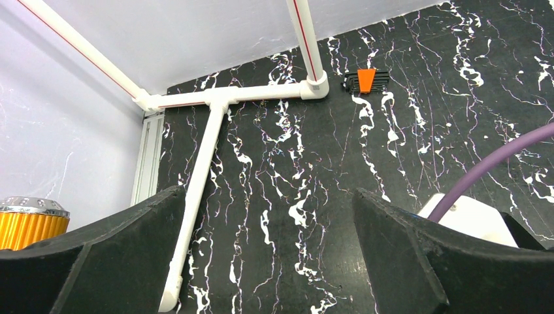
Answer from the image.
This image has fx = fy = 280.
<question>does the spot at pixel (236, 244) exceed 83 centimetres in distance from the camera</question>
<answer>No</answer>
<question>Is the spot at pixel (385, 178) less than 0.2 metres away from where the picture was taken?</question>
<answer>No</answer>
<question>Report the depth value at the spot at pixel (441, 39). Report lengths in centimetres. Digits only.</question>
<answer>48.5</answer>
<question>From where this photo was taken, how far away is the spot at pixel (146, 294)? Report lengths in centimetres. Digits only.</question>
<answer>10.6</answer>
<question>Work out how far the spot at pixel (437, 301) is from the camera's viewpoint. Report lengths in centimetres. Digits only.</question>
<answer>7.3</answer>
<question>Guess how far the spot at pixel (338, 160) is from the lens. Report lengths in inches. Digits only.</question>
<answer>17.4</answer>
